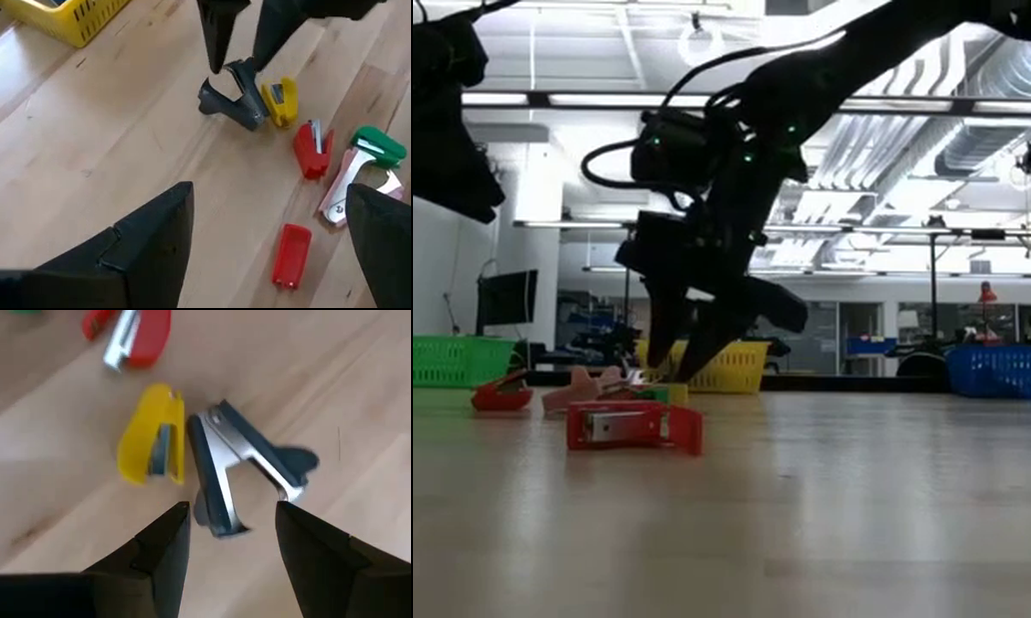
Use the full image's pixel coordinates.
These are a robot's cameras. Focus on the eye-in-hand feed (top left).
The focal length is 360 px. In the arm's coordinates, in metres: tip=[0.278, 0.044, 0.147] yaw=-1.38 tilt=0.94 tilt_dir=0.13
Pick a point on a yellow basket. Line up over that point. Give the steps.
Yellow basket: pixel (93, 8)
Going straight down, the gripper lands at: (237, 297)
Gap right in the picture ~ -0.126 m
Gap up in the picture ~ 0.215 m
Picture right, in the arm's axes = (cos(yaw), sin(yaw)) = (cos(-1.38), sin(-1.38)) = (0.190, -0.982)
Picture up, in the arm's axes = (-sin(yaw), cos(yaw)) = (0.982, 0.190)
Move = gap right * picture right + gap up * picture up = -0.126 * (0.190, -0.982) + 0.215 * (0.982, 0.190) = (0.187, 0.165) m
New position = tip + move = (0.278, 0.044) + (0.187, 0.165) = (0.465, 0.209) m
Distance to move = sqrt(0.187**2 + 0.165**2) = 0.249 m
Lined up before moving (within 0.02 m)? 0.249 >= 0.02, so no
